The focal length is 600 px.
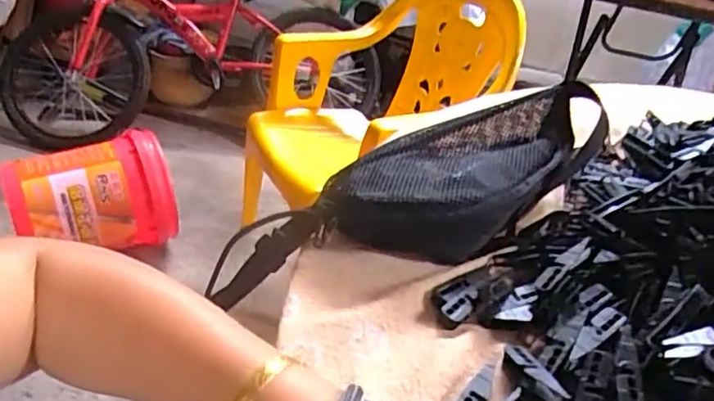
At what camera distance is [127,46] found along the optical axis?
1.829m

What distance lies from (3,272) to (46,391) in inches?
40.01

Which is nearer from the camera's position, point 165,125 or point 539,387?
point 539,387

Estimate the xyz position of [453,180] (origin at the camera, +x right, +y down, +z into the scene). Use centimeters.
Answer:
(8.0, -1.7, 49.9)

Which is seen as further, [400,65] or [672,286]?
[400,65]

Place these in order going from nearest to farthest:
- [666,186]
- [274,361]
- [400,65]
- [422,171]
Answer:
[274,361] < [422,171] < [666,186] < [400,65]

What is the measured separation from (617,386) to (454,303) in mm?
123

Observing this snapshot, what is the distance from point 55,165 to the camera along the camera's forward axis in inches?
53.86

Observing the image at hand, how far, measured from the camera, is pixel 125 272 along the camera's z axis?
13.35 inches

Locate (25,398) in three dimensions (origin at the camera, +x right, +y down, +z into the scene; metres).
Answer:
(-0.643, 0.384, 1.158)

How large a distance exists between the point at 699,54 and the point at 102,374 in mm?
2576

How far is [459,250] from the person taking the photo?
49.6 cm

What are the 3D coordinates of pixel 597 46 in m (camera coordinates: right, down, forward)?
(0.897, -0.576, 2.228)

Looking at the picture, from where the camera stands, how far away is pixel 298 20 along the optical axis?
6.544 ft

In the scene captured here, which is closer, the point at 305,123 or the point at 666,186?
the point at 666,186

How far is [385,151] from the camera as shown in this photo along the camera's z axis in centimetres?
51.7

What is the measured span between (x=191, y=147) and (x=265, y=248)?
1.544 m

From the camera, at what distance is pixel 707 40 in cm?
224.6

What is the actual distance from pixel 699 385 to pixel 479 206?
7.63 inches

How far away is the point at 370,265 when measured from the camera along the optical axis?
1.600 feet

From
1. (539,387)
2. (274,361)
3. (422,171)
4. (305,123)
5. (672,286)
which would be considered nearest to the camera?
(274,361)

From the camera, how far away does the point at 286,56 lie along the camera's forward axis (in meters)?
1.489

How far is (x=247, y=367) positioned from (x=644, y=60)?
92.45 inches
